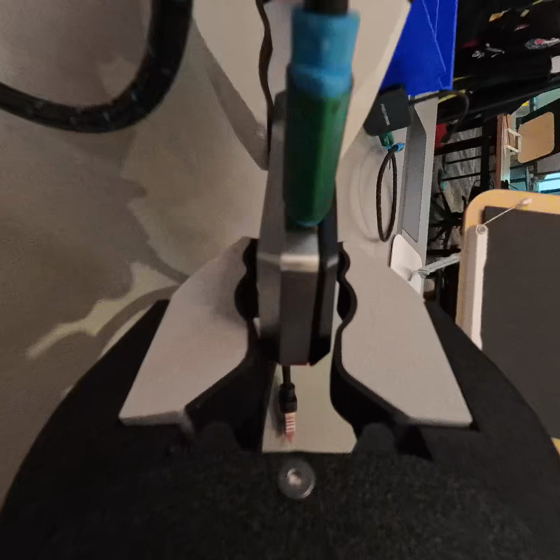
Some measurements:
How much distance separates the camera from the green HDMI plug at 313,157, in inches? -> 2.2 inches
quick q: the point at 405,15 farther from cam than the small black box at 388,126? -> no
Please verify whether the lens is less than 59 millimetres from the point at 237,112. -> no
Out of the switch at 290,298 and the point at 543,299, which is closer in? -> the switch at 290,298
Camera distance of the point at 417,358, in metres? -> 0.073 metres
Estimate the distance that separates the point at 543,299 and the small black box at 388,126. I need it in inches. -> 12.0 inches
